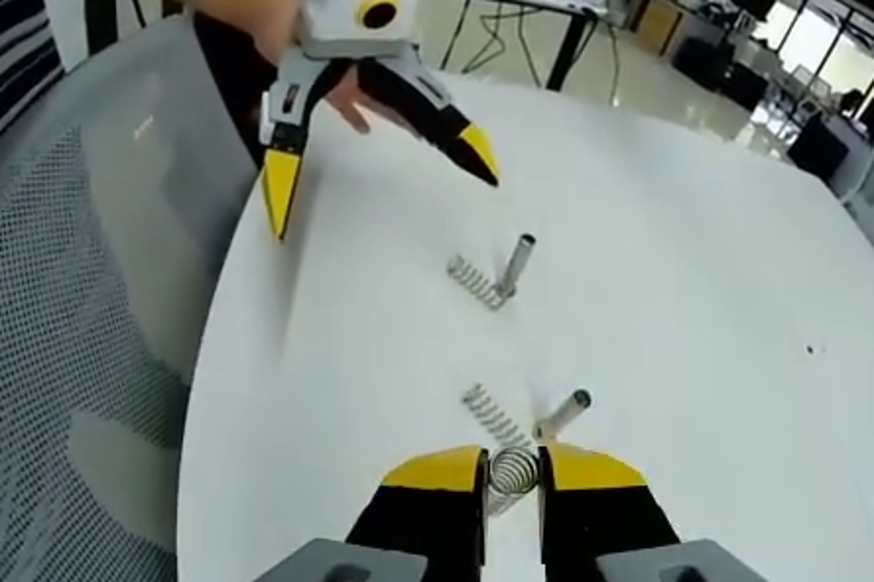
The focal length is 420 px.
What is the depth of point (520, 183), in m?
0.433
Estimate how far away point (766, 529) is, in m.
0.229
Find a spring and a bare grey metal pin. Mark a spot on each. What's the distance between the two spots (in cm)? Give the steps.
Spring: pixel (463, 272), depth ~ 32.2 cm
Bare grey metal pin: pixel (550, 429), depth ~ 23.7 cm
Difference in the image plane ~ 11.1 cm
Depth difference = 32.2 - 23.7 = 8.5 cm
Total distance = sqrt(difference in the image plane**2 + depth difference**2) = sqrt(11.1**2 + 8.5**2) = 14.0 cm
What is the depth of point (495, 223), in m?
0.378
